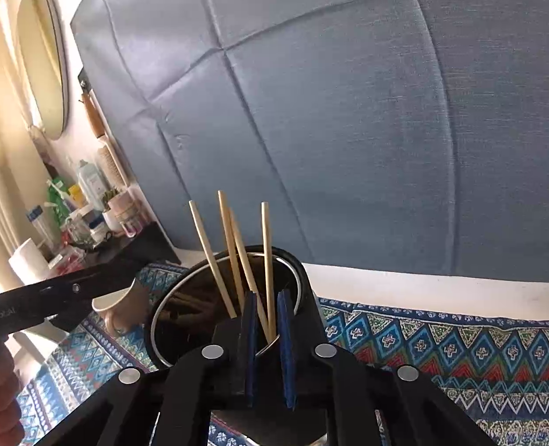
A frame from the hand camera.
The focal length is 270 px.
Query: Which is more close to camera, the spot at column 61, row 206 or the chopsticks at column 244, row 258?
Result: chopsticks at column 244, row 258
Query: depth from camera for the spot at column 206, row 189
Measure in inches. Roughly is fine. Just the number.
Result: 16
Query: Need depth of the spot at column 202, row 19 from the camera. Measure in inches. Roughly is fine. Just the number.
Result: 9
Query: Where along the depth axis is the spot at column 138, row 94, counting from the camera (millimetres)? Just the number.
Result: 366
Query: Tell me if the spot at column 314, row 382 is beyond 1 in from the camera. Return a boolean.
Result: True
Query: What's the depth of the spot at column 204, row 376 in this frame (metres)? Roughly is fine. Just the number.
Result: 0.06
